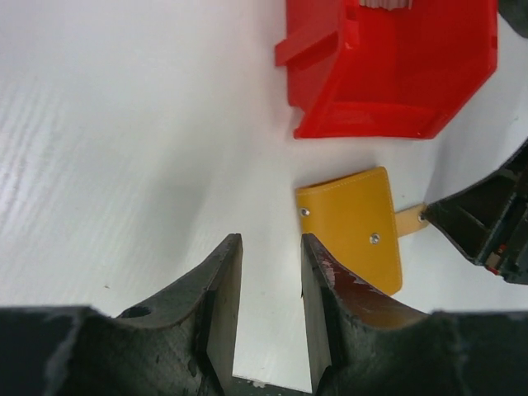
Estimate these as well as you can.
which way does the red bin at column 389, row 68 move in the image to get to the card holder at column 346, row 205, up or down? down
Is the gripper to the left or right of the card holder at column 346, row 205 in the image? left
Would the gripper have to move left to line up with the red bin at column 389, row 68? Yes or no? no
